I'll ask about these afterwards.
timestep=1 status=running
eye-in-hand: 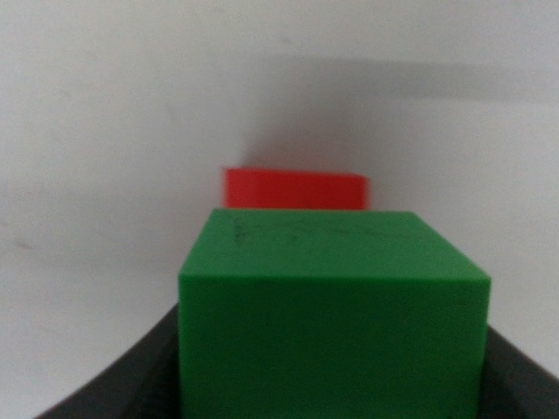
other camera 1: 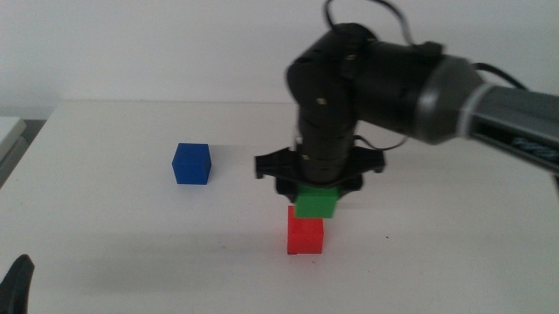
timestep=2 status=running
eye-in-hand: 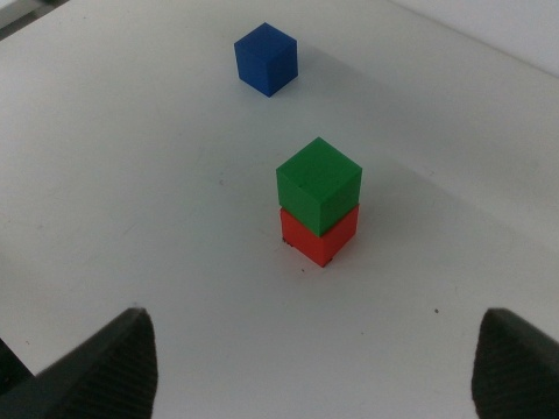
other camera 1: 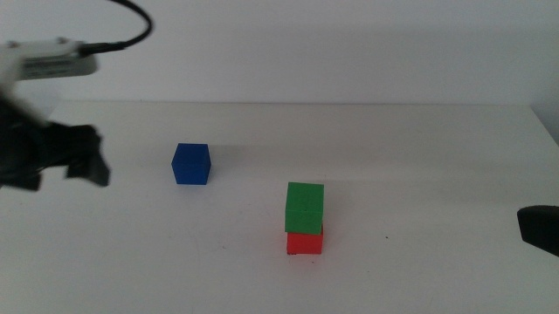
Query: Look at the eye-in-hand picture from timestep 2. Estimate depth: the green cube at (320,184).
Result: Roughly 39.5 cm.
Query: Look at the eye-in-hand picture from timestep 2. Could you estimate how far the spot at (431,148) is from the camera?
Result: Roughly 54.8 cm.
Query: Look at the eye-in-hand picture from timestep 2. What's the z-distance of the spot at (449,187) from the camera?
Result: Roughly 51.9 cm.
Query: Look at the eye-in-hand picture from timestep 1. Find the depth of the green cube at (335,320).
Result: Roughly 8.9 cm.
